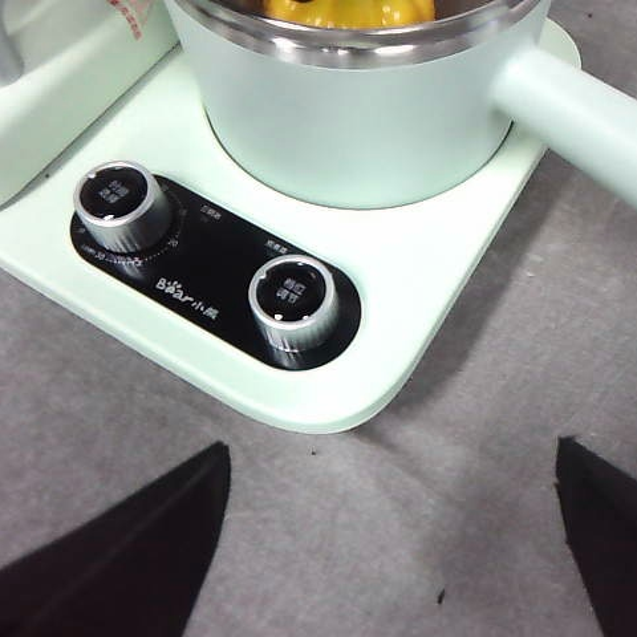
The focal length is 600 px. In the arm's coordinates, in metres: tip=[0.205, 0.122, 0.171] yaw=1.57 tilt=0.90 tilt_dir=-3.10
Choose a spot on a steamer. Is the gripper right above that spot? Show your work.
Steamer: pixel (343, 126)
Where the gripper would land: (404, 566)
Gap right in the picture ≈ -0.021 m
Gap up in the picture ≈ 0.136 m
Picture right, in the arm's axes = (cos(yaw), sin(yaw)) = (cos(1.57), sin(1.57)) = (0.001, 1.000)
Picture up, in the arm's axes = (-sin(yaw), cos(yaw)) = (-1.000, 0.001)
Move = gap right · picture right + gap up · picture up = -0.021 · (0.001, 1.000) + 0.136 · (-1.000, 0.001) = (-0.136, -0.021) m
Goal = tip + move = (0.205, 0.122) + (-0.136, -0.021) = (0.069, 0.101) m
Length of the move = √((-0.136)² + (-0.021)²) = 0.138 m
Lined up (within 0.02 m)? 0.138 ≥ 0.02, so no
